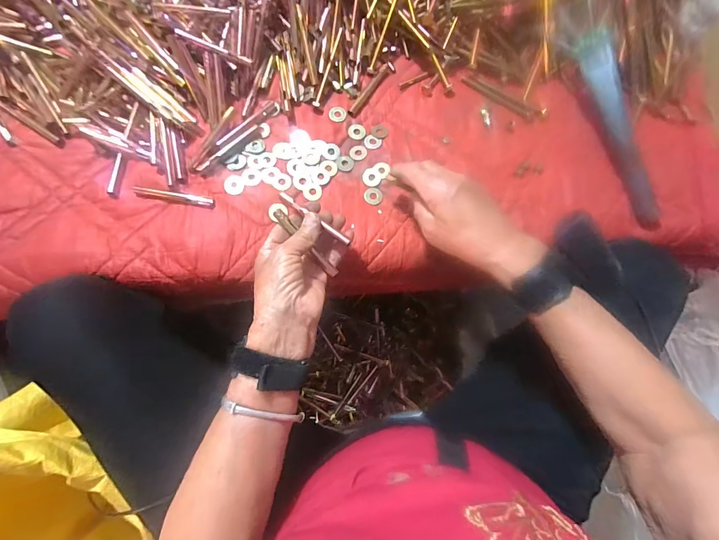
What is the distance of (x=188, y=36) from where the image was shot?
1.387 feet

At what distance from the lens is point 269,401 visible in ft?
0.99

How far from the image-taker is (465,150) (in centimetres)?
47.1

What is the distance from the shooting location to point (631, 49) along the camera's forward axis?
0.49 m

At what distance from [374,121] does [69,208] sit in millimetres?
370

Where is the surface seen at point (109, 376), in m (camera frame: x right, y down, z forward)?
(-0.249, 0.106, 0.365)

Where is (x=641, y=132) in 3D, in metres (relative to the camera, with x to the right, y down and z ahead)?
(0.383, -0.186, 0.496)

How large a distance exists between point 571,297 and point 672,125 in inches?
14.95

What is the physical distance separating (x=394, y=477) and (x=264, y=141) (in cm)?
39.1

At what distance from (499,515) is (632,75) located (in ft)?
1.87

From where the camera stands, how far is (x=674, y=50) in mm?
528

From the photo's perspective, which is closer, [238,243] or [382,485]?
[382,485]

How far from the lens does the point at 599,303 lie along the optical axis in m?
0.32

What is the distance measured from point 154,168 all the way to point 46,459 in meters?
0.32

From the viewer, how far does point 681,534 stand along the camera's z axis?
0.796 ft

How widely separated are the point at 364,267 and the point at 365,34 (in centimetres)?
31.1

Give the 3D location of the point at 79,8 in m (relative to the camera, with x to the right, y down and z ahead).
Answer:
(-0.348, -0.324, 0.454)

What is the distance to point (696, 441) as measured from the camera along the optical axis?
0.841 feet

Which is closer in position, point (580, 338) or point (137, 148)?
point (580, 338)

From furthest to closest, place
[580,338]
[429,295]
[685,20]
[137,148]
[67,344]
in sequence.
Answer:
[429,295] → [685,20] → [137,148] → [67,344] → [580,338]

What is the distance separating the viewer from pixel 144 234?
0.41 metres

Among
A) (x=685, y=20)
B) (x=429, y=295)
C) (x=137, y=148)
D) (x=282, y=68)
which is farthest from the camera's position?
(x=429, y=295)

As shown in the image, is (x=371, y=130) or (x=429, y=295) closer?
(x=371, y=130)
